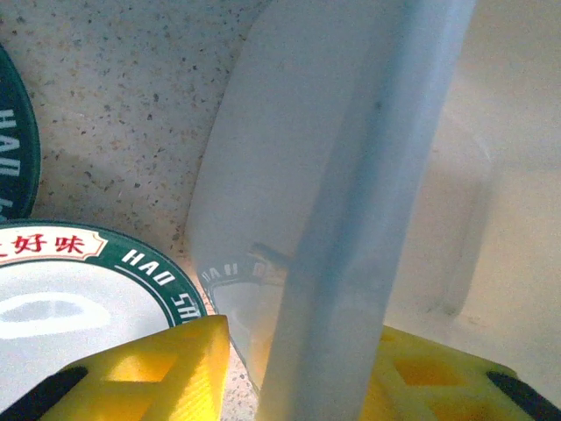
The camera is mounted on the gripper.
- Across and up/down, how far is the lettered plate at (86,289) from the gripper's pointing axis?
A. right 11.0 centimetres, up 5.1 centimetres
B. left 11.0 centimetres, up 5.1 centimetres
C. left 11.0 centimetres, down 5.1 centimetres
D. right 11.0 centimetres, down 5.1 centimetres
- C
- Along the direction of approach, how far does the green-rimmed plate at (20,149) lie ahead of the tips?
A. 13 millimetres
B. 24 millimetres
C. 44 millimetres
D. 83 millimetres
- D
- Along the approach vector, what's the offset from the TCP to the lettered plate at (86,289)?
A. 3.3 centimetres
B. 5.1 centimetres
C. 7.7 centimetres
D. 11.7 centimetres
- C
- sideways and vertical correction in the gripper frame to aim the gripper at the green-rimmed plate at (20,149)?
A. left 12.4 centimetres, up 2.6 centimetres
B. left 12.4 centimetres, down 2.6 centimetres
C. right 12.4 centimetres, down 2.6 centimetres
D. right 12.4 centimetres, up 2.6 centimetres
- A
